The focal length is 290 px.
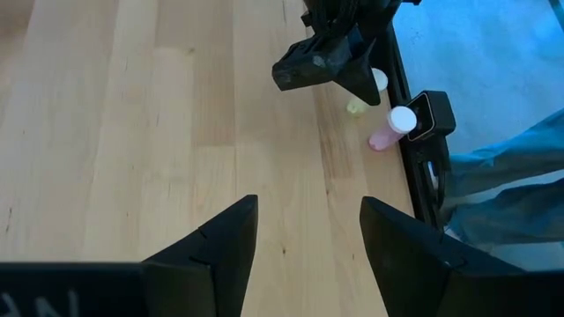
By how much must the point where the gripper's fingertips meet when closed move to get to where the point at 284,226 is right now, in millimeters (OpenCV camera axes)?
(-10, 47, 178)

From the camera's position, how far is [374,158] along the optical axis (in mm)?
326

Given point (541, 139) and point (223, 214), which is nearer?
point (223, 214)

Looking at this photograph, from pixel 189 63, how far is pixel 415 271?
33.8 centimetres

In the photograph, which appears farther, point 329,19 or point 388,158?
point 388,158

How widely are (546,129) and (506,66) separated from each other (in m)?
0.962

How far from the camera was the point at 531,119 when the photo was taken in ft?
4.776

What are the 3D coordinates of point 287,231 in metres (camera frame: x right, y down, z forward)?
(0.003, 0.070, 0.287)

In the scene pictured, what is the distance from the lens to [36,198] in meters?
0.270

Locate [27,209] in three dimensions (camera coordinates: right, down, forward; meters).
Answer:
(-0.243, 0.045, 0.266)

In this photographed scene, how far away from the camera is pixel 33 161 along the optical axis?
0.281 meters

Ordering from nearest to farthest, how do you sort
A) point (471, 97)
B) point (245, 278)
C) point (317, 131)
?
1. point (245, 278)
2. point (317, 131)
3. point (471, 97)

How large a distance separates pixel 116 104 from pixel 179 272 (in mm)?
325

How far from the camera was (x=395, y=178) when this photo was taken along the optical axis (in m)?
0.321

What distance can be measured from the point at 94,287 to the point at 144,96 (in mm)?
325

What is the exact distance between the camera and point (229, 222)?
0.263 ft

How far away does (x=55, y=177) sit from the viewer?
0.278 m

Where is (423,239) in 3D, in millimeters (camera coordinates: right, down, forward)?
(34, 19, 69)

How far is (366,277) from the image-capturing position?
281 millimetres

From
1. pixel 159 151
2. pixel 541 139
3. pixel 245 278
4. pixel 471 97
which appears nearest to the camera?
pixel 245 278

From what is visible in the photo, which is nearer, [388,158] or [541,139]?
[388,158]

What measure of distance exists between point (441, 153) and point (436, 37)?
158.3 centimetres

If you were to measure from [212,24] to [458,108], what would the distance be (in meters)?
1.435

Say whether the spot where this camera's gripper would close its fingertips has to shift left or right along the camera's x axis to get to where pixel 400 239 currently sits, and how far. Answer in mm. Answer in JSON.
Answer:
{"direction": "right", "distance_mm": 20}

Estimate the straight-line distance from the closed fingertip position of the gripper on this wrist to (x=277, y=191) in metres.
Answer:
0.191

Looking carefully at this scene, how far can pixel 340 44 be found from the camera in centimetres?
21.3

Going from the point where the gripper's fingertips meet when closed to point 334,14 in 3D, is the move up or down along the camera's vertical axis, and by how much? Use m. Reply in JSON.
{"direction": "up", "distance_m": 0.137}
